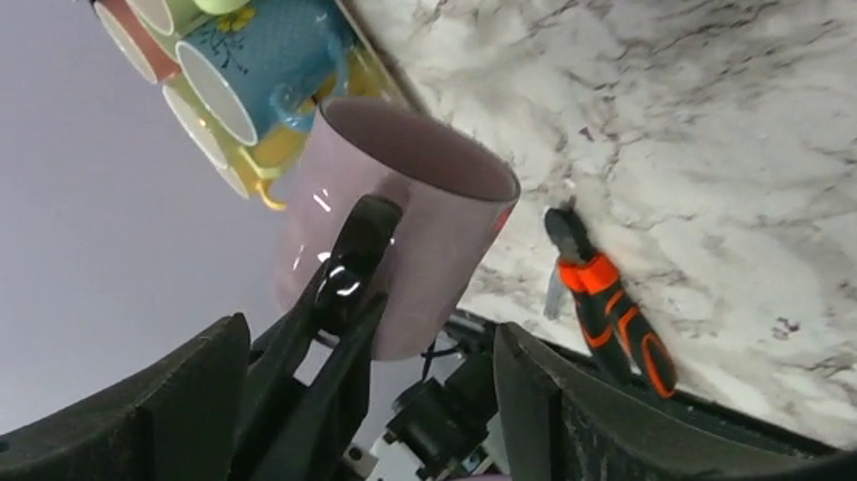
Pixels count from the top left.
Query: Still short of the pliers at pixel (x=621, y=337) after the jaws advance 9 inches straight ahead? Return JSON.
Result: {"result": false}
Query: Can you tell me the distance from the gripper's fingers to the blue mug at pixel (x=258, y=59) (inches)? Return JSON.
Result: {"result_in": 11.2}
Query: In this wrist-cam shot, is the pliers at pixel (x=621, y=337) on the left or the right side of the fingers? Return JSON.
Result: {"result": "right"}
